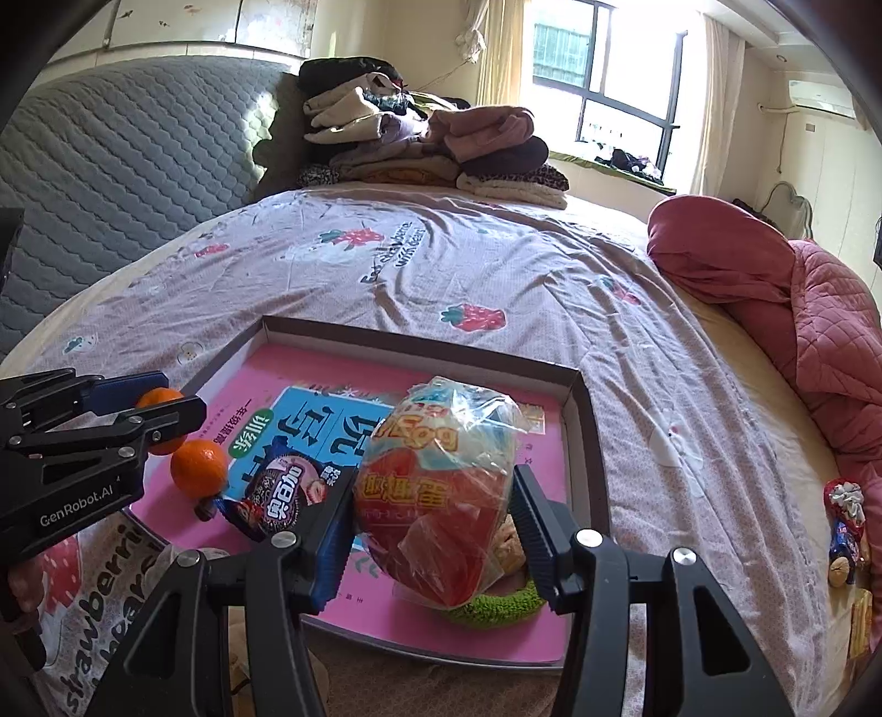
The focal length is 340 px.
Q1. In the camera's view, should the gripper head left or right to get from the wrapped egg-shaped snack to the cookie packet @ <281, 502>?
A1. left

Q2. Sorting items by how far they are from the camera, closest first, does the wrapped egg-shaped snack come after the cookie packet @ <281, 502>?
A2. no

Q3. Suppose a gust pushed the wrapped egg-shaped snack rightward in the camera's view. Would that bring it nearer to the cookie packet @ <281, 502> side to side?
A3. no

